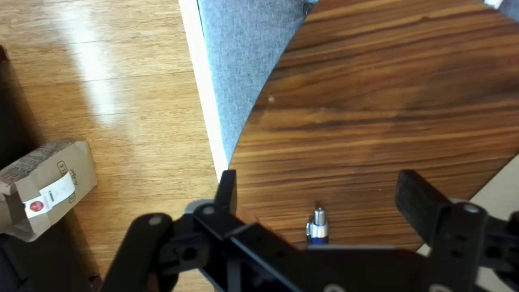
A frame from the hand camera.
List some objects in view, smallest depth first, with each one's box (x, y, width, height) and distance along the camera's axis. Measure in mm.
1. beige cardboard sheet: [417, 156, 102, 136]; 205 mm
2. blue pen: [306, 208, 22, 37]; 216 mm
3. brown paper bag: [0, 141, 97, 100]; 970 mm

